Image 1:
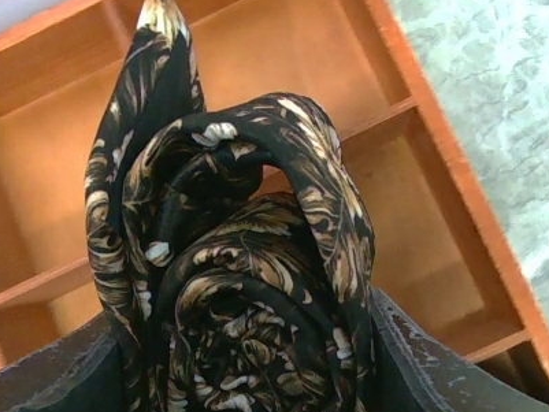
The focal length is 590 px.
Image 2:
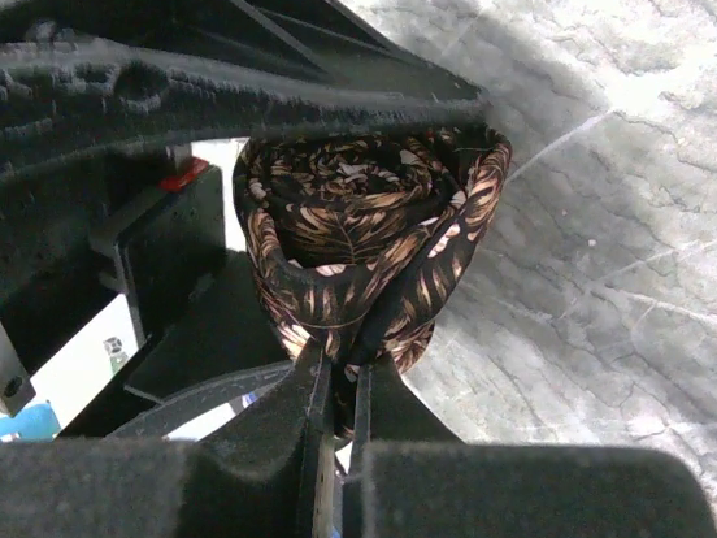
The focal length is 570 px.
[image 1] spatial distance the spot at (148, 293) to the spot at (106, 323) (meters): 0.010
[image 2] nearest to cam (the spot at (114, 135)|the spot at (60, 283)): spot at (114, 135)
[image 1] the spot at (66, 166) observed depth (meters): 0.260
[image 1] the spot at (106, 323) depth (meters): 0.110
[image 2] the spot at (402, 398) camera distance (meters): 0.096
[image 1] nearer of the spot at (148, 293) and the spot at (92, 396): spot at (92, 396)
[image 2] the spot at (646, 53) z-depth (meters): 0.113
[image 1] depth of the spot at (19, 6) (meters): 0.218
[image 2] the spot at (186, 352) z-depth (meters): 0.175
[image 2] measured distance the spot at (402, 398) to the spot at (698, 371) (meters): 0.076
